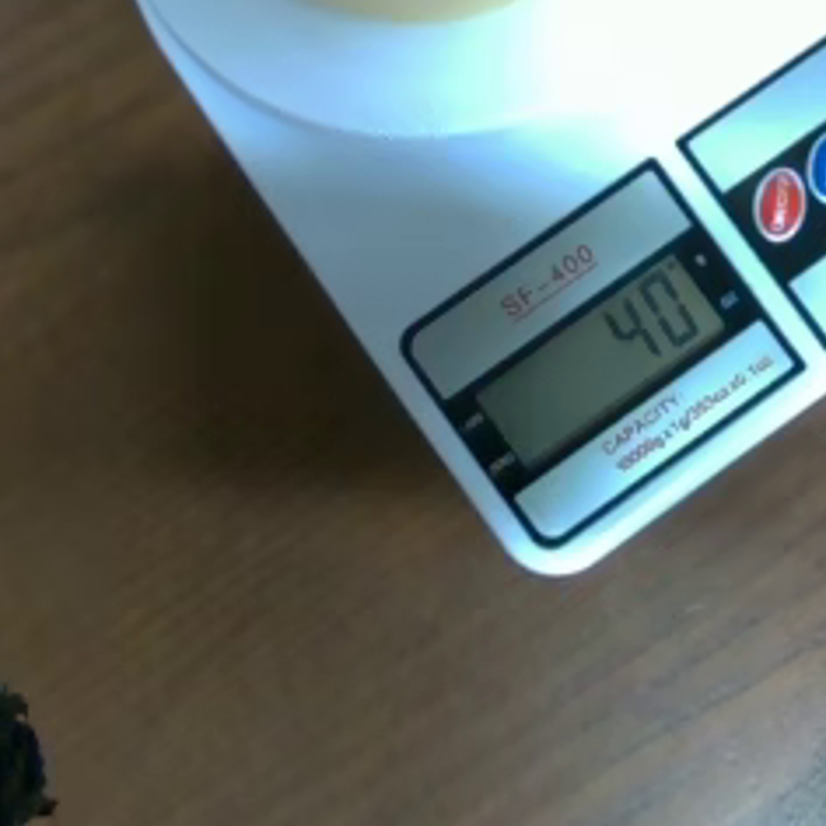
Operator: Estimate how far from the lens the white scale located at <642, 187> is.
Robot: 243 mm
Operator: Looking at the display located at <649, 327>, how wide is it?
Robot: 20 mm
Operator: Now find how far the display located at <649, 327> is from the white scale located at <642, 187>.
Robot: 30 mm
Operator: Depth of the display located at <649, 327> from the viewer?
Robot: 241 mm
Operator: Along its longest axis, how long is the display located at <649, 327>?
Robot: 51 mm
